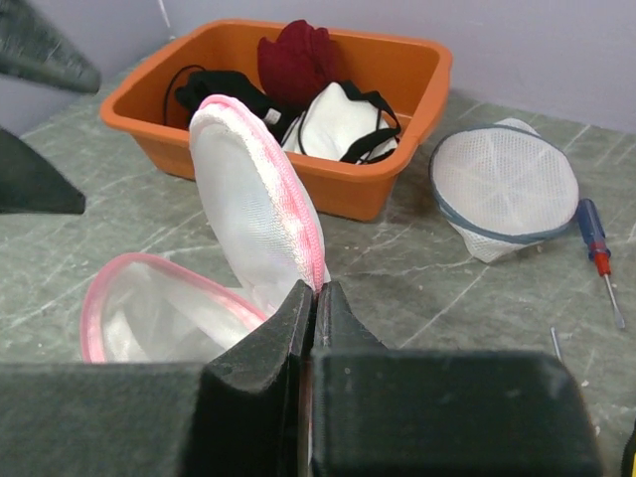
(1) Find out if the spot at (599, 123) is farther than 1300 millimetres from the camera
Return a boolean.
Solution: false
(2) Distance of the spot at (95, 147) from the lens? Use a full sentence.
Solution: The distance from the camera to the spot at (95, 147) is 652 millimetres.
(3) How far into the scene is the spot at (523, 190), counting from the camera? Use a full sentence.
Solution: Relative to the camera, the spot at (523, 190) sits at a depth of 464 millimetres.
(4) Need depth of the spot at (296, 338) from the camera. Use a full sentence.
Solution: In this image, the depth of the spot at (296, 338) is roughly 93 millimetres.
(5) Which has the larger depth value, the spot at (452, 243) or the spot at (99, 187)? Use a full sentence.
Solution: Of the spot at (452, 243) and the spot at (99, 187), the one with the larger depth is the spot at (99, 187).
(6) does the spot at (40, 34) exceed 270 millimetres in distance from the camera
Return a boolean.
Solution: false
